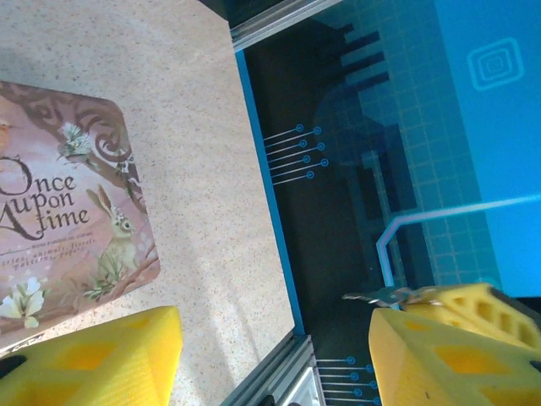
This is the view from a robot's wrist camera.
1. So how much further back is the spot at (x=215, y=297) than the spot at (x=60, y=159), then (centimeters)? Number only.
25.7
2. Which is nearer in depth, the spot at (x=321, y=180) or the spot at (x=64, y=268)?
spot at (x=64, y=268)
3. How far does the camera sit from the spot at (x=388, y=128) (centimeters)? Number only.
67.1
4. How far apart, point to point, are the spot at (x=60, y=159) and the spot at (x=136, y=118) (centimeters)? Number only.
20.8
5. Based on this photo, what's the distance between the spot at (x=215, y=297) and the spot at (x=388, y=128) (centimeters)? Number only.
47.0
